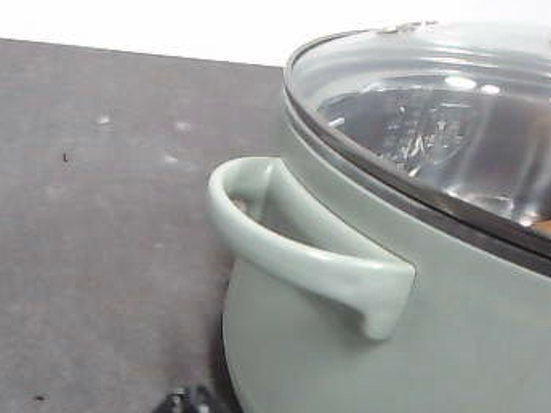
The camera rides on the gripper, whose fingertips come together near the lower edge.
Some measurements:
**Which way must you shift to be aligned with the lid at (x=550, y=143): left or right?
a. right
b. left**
a

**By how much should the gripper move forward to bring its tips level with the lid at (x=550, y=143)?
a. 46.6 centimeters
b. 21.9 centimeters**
b

